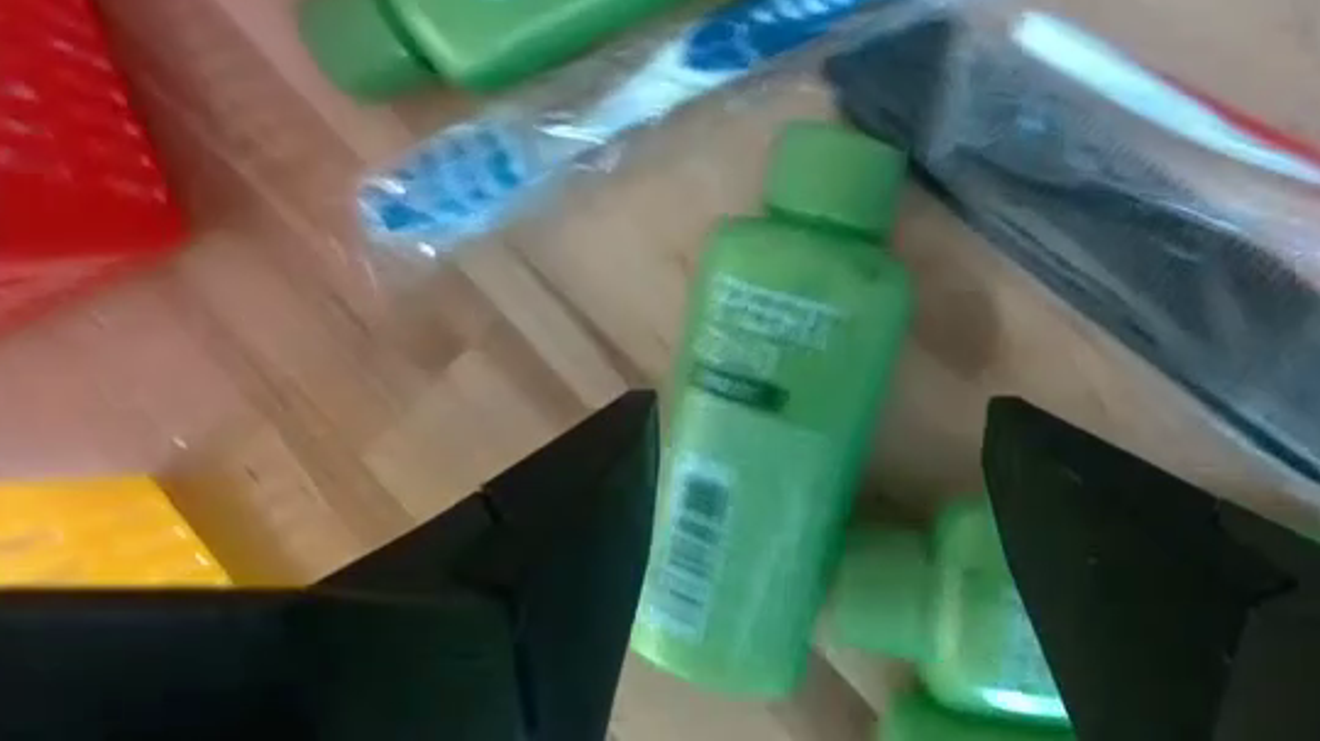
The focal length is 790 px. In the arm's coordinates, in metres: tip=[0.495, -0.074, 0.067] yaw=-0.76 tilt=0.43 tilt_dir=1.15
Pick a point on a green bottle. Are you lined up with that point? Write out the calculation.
Green bottle: pixel (771, 412)
Going straight down, the gripper lands at: (831, 438)
Offset right in the image ≈ -0.008 m
Offset up in the image ≈ 0.004 m
Image right, in the arm's axes = (cos(yaw), sin(yaw)) = (cos(-0.76), sin(-0.76)) = (0.725, -0.689)
Image up, in the arm's axes = (-sin(yaw), cos(yaw)) = (0.689, 0.725)
Move = offset right * image right + offset up * image up = -0.008 * (0.725, -0.689) + 0.004 * (0.689, 0.725) = (-0.003, 0.008) m
Goal = tip + move = (0.495, -0.074) + (-0.003, 0.008) = (0.492, -0.066) m
Distance to move = sqrt((-0.003)^2 + 0.008^2) = 0.009 m
Lined up (within 0.02 m)? 0.009 < 0.02, so yes
